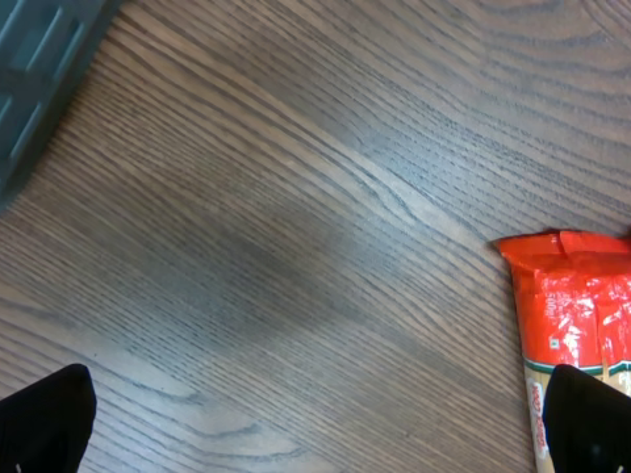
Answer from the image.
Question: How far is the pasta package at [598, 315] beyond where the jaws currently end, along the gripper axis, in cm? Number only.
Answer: 11.3

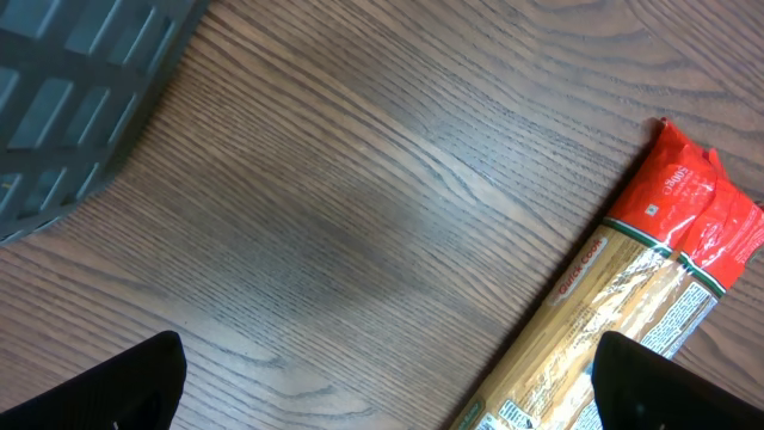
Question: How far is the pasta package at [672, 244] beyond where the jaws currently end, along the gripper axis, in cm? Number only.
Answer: 11.8

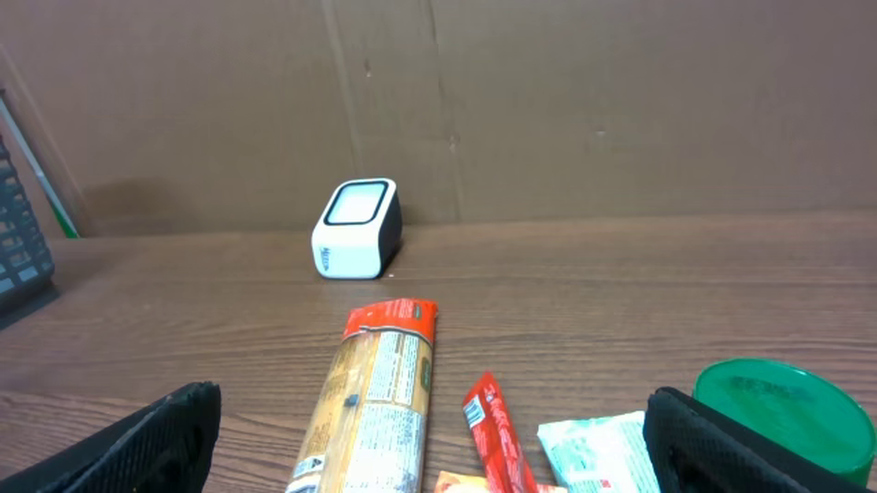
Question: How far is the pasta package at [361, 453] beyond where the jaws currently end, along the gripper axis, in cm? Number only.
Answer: 11.9

